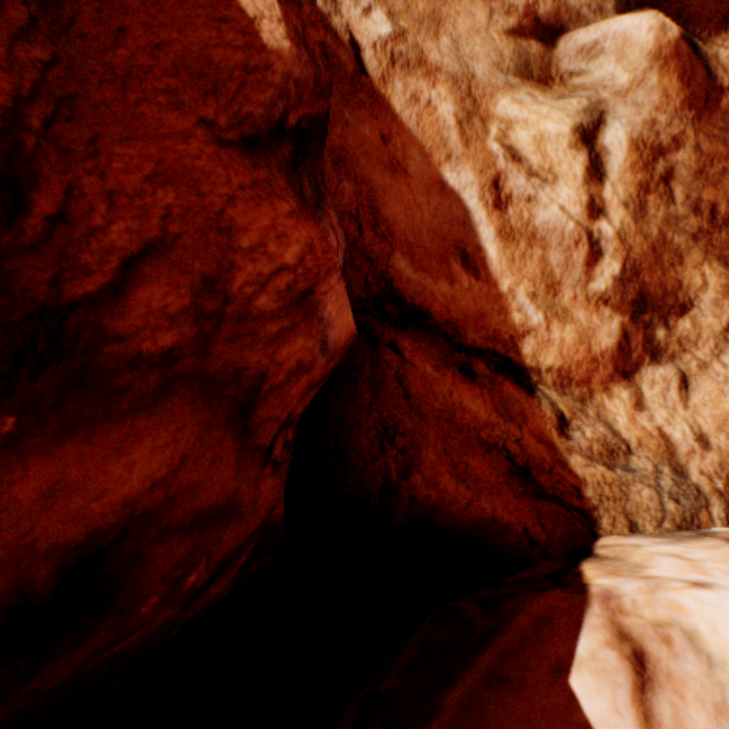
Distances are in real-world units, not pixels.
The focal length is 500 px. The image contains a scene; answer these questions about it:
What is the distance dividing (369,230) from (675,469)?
5.48 m

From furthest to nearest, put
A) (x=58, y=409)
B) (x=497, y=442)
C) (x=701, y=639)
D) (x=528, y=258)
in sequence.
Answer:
(x=528, y=258) > (x=497, y=442) > (x=701, y=639) > (x=58, y=409)

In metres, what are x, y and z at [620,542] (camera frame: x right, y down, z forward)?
(3.26, 2.30, 6.35)

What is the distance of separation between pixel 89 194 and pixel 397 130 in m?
4.98

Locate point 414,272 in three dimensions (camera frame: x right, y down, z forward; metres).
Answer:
(0.65, -1.19, 6.84)

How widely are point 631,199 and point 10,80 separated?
724cm

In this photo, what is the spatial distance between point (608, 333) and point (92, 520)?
22.3 ft

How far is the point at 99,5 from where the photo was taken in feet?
11.0

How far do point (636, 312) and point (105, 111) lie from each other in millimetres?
6867

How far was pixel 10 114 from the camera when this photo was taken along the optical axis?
2660 millimetres

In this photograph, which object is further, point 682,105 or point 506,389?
point 682,105

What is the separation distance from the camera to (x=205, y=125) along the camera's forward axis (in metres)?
3.46

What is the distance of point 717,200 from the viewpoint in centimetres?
771

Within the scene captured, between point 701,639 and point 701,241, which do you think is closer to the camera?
point 701,639

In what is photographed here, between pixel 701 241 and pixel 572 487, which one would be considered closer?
pixel 572 487

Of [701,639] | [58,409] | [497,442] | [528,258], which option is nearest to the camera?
[58,409]

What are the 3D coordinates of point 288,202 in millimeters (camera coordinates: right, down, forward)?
(-562, -1150, 3710)

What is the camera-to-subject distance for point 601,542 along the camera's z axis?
644cm

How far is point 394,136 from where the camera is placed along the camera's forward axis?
22.8ft

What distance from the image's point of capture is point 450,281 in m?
6.92

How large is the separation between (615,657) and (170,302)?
448 centimetres

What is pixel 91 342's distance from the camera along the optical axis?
2.65 meters

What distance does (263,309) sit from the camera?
11.1 ft
